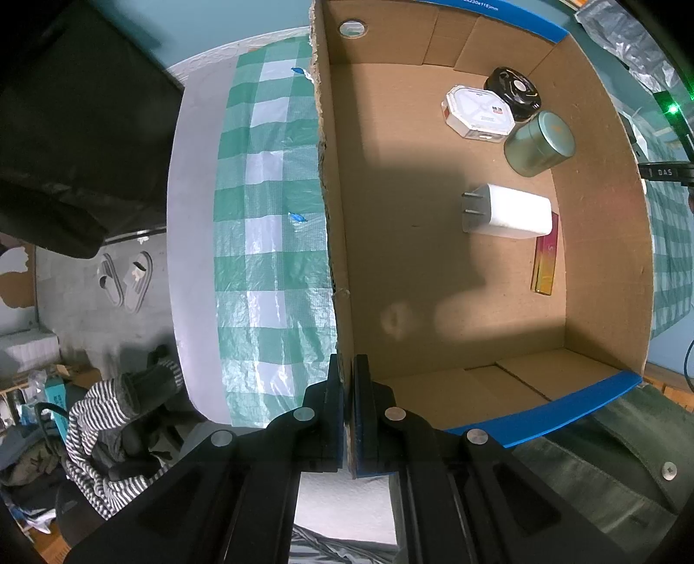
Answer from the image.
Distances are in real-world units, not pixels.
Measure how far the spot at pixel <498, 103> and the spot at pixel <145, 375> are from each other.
43.9 inches.
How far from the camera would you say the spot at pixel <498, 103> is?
6.6 inches.
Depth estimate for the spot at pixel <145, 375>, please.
28.3 inches.
